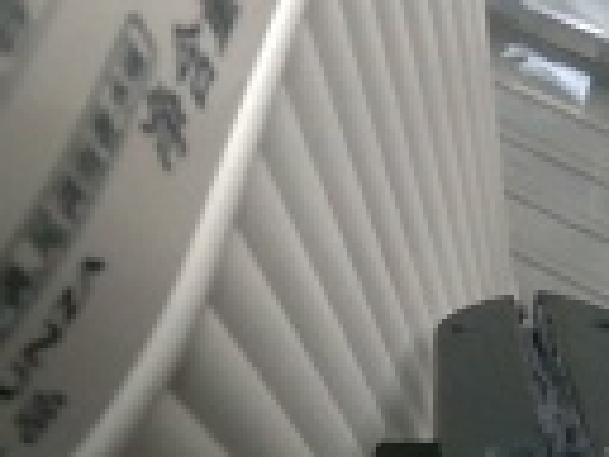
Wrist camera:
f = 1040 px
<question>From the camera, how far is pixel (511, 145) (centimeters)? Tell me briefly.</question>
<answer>Somewhere near 19.2 centimetres.</answer>
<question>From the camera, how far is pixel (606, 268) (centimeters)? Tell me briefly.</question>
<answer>Somewhere near 17.5 centimetres.</answer>
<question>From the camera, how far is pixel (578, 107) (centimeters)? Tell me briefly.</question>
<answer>Somewhere near 19.3 centimetres.</answer>
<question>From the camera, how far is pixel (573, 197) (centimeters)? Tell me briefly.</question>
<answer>Somewhere near 18.4 centimetres.</answer>
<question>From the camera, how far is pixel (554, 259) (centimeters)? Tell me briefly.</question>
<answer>Somewhere near 17.8 centimetres.</answer>
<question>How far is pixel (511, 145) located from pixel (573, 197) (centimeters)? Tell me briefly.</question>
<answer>My estimate is 1.6 centimetres.</answer>
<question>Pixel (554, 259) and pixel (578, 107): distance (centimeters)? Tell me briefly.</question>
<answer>3.3 centimetres or so.</answer>
